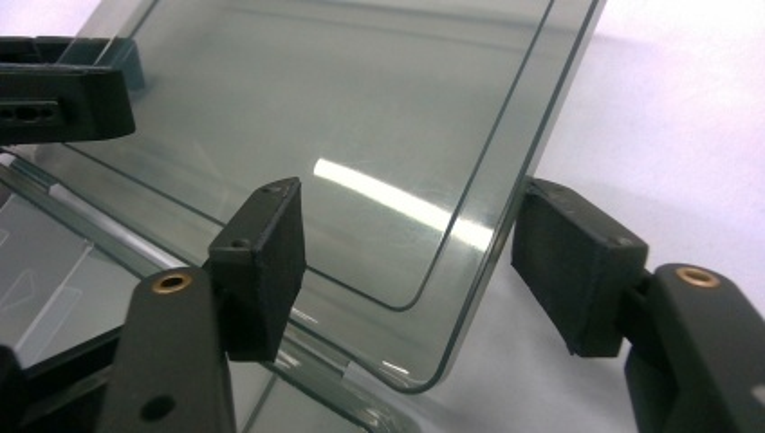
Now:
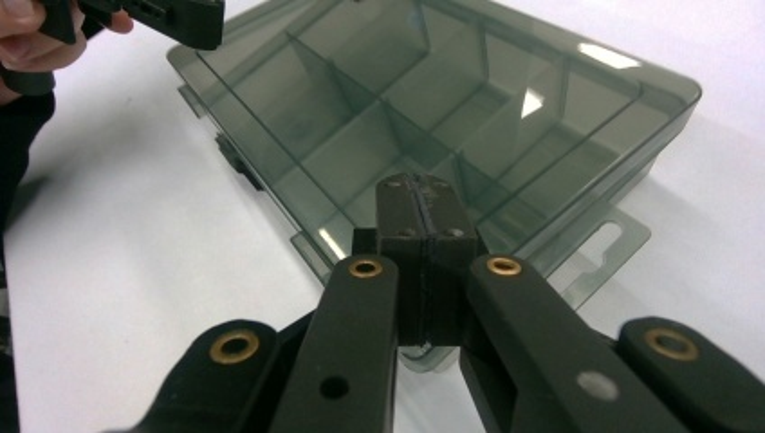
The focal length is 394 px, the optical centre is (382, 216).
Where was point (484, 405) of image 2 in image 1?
on the gripper
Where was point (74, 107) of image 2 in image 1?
out of view
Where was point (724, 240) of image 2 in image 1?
out of view
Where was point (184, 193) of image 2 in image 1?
out of view
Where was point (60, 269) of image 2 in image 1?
out of view
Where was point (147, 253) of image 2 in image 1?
out of view
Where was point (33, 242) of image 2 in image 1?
out of view
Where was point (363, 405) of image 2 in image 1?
on the gripper
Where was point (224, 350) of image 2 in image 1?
on the gripper
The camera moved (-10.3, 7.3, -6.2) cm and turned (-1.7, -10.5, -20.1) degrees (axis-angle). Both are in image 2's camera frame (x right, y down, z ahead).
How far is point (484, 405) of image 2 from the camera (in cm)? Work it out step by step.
Same point in image 1: it moves with the camera, so can't triangulate
Depth by eye ≈ 7.2 cm
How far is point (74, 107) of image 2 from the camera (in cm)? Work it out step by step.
Same point in image 1: out of view, so can't triangulate
Depth by eye ≈ 35.6 cm
